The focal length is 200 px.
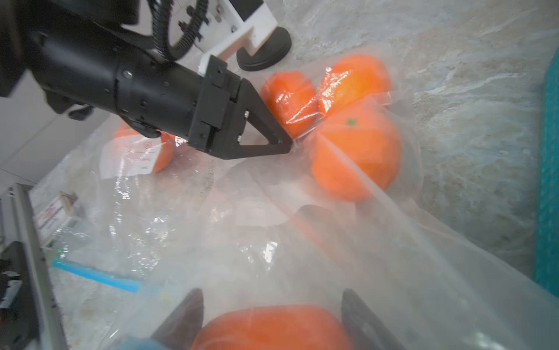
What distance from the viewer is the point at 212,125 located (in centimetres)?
16.8

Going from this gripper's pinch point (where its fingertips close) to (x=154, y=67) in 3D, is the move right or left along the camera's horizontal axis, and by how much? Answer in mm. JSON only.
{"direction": "left", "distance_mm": 94}

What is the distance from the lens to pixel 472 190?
0.188 metres

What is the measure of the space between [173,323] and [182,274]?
0.188 metres

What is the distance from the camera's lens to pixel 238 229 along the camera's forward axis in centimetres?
24.3

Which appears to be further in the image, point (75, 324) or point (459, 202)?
point (75, 324)

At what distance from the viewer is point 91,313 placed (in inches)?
9.76

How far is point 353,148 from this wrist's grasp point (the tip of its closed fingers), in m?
0.123

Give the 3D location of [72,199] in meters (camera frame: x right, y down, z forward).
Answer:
(-0.383, 0.032, 0.372)

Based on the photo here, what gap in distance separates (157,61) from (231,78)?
0.058 meters

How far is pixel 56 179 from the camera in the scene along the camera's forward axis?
0.434 m

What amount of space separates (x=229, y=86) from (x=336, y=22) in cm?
35.6

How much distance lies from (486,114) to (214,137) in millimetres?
296

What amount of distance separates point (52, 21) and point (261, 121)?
157 millimetres

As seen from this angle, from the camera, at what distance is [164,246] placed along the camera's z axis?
263 millimetres

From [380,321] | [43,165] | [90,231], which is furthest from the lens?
[43,165]

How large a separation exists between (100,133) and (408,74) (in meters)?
0.640

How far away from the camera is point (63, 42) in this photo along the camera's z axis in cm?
13.4

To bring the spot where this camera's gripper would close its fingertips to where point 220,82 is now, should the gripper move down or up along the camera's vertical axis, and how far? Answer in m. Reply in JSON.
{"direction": "up", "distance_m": 0.126}

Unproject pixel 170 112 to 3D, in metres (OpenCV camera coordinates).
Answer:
(-0.086, -0.053, 0.164)

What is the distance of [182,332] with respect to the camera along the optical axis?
71 mm

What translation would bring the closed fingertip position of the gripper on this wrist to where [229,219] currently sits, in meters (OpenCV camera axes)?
(-0.057, -0.004, 0.158)

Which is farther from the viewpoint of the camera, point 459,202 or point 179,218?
point 179,218

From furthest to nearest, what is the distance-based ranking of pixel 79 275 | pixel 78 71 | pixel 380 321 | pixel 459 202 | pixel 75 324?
pixel 79 275 → pixel 75 324 → pixel 459 202 → pixel 380 321 → pixel 78 71

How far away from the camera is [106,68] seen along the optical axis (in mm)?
144

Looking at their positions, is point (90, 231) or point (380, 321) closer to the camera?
point (380, 321)

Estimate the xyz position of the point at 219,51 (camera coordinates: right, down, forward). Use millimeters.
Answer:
(-49, -108, 175)
